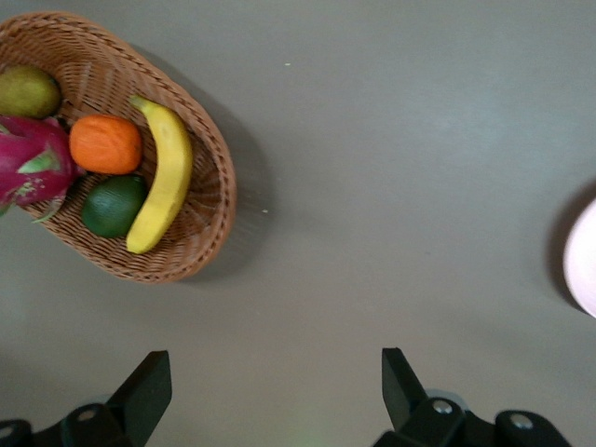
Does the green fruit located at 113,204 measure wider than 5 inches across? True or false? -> False.
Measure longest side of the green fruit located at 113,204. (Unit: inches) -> Probably 3.2 inches.
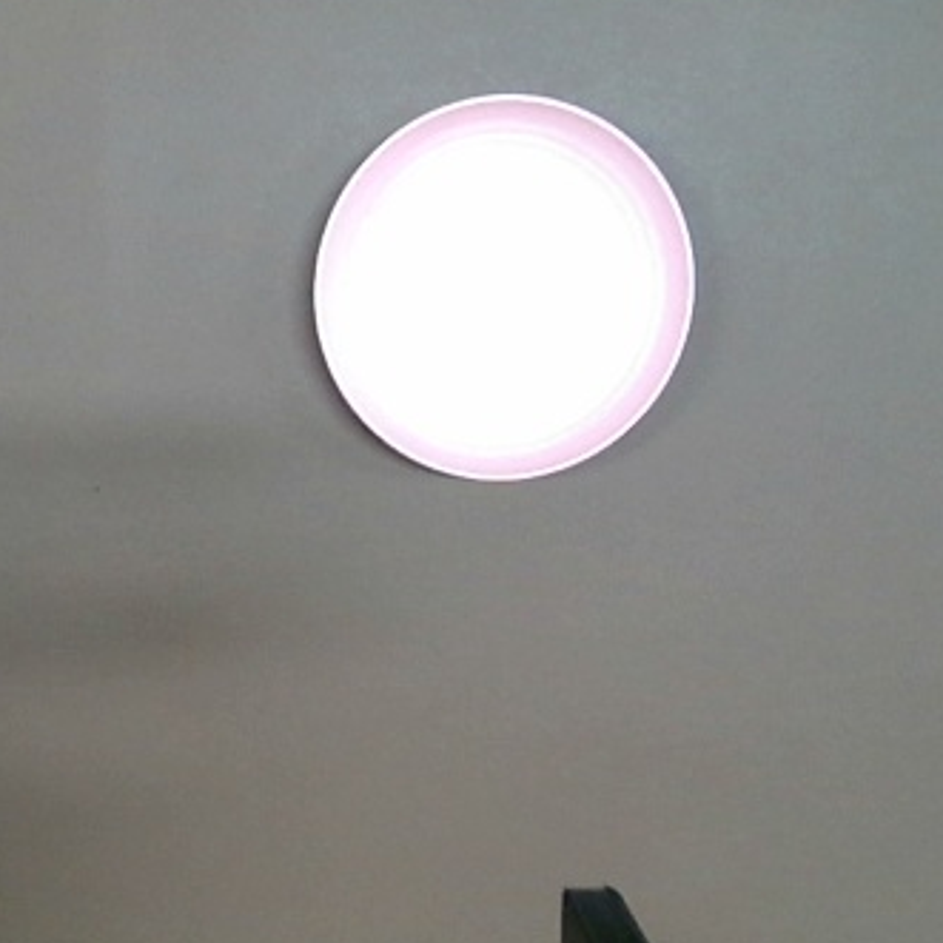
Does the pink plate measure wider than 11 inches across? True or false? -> False.
